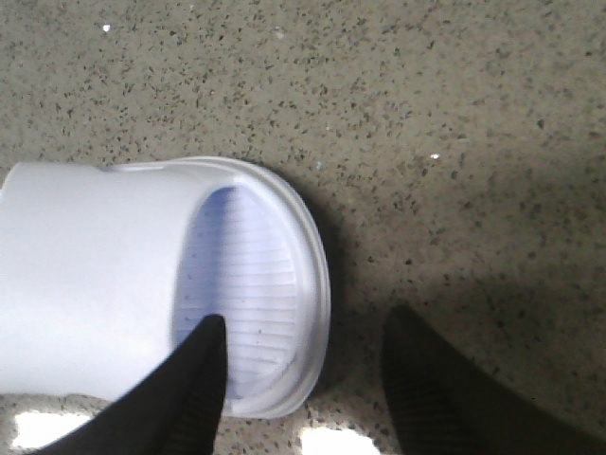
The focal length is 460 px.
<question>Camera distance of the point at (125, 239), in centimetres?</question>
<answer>16.4 centimetres.</answer>
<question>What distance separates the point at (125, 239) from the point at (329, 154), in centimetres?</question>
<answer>8.7 centimetres.</answer>
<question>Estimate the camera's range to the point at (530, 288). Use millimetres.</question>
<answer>155 millimetres.</answer>
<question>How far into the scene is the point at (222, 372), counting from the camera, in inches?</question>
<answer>4.1 inches.</answer>
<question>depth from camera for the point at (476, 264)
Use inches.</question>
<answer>6.4 inches.</answer>
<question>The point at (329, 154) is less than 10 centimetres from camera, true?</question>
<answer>Nope.</answer>
